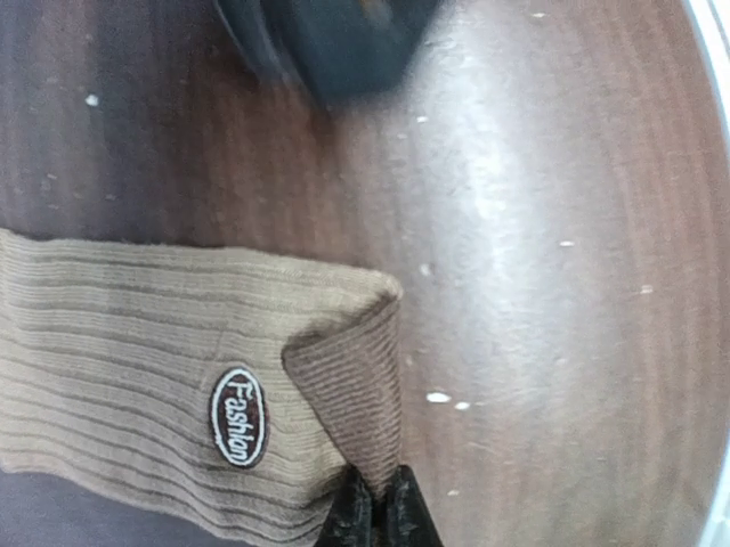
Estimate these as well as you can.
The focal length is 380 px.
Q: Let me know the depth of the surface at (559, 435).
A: 9.9 centimetres
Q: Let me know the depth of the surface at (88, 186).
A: 8.0 centimetres
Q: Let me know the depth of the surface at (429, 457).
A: 9.6 centimetres
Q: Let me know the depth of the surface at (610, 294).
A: 9.5 centimetres
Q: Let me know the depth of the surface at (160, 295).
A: 8.3 centimetres
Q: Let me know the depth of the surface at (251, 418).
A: 8.6 centimetres
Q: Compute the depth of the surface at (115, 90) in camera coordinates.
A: 7.7 centimetres
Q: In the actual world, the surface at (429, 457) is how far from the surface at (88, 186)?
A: 11.8 centimetres
